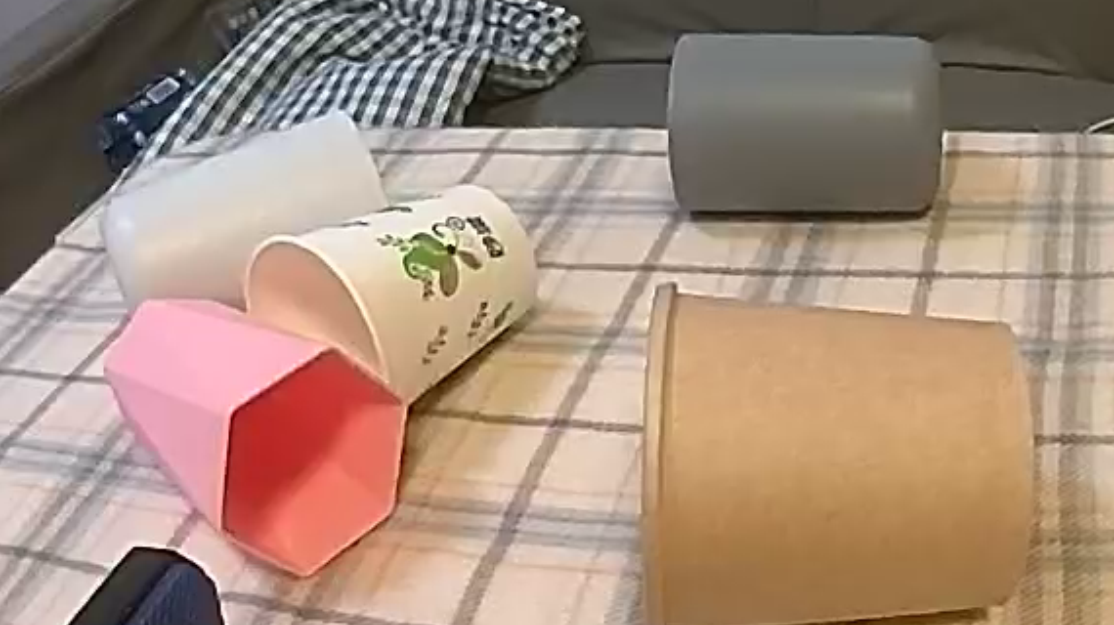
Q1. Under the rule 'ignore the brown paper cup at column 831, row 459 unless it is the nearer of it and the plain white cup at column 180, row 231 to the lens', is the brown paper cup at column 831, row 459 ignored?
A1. No

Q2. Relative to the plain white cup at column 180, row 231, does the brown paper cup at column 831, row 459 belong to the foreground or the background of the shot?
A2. The foreground

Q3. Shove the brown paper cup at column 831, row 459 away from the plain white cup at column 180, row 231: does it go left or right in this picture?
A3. Right

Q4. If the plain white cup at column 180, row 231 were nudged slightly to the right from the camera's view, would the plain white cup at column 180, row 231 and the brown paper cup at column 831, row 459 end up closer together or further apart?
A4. Closer together

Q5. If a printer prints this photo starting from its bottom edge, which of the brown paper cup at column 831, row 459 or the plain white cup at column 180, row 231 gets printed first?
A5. The brown paper cup

